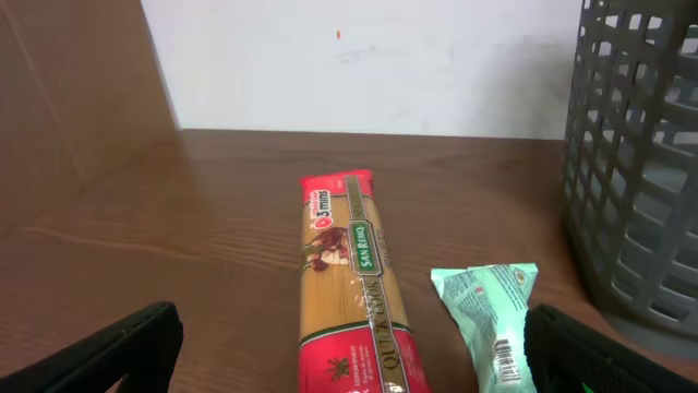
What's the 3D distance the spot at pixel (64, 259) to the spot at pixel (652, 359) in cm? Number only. 56.6
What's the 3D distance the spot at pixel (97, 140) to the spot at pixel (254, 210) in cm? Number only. 31.7
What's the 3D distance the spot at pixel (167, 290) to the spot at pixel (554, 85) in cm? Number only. 58.1
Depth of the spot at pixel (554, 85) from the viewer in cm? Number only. 52.8
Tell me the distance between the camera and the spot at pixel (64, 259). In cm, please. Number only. 40.1
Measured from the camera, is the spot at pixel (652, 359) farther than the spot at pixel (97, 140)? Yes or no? No.
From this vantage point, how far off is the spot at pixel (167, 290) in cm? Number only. 34.7
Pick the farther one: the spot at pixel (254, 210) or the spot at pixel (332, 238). spot at pixel (254, 210)
